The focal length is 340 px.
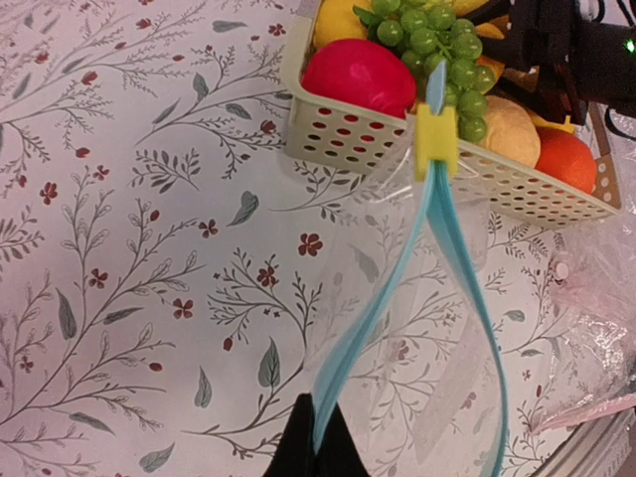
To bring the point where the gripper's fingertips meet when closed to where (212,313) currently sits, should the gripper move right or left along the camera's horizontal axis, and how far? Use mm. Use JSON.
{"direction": "left", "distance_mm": 65}

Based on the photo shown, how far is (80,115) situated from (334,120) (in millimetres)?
201

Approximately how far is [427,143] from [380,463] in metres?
0.218

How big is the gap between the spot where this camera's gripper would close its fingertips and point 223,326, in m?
0.123

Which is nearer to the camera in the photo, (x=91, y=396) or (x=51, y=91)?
(x=91, y=396)

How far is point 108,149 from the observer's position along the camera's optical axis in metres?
0.213

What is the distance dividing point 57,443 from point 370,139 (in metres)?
0.291

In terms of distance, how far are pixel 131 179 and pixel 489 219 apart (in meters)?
0.283

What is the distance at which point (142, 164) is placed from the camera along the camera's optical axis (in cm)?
21.6

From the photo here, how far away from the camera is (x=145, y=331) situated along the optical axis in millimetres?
190

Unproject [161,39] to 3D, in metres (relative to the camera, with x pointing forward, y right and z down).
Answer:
(0.245, -0.136, -0.172)

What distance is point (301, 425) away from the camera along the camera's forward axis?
0.073m

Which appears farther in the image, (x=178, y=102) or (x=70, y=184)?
(x=178, y=102)

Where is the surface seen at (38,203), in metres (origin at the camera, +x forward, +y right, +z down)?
(0.191, -0.203, -0.023)

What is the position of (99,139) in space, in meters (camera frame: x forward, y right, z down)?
(0.213, -0.161, -0.071)

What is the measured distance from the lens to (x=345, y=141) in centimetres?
20.3

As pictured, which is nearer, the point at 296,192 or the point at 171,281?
the point at 171,281

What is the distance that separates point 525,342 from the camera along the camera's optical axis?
24.4 cm

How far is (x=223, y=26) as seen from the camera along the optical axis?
0.854 ft

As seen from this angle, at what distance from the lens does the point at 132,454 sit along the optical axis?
16.6 cm

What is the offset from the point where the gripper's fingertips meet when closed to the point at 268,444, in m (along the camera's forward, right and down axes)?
(0.094, -0.030, 0.083)

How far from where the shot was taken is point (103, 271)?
0.632ft

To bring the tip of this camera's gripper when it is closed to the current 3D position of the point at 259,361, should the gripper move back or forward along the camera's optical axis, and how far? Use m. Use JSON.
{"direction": "forward", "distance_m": 0.107}

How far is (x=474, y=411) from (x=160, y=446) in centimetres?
21.7
